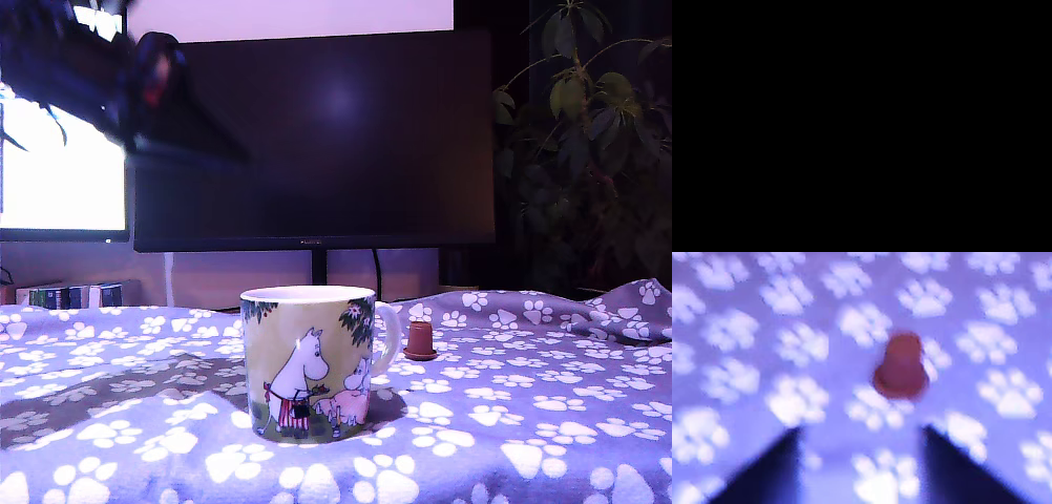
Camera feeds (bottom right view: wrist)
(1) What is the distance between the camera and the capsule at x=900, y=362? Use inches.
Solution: About 13.4 inches.
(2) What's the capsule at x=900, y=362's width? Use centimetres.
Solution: Probably around 2.6 centimetres.
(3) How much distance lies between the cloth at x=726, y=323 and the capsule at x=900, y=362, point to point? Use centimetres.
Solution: Somewhere around 12.4 centimetres.
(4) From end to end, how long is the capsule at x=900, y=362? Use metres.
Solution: I'd say 0.037 metres.
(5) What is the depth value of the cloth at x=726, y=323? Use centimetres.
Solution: It's 40.9 centimetres away.
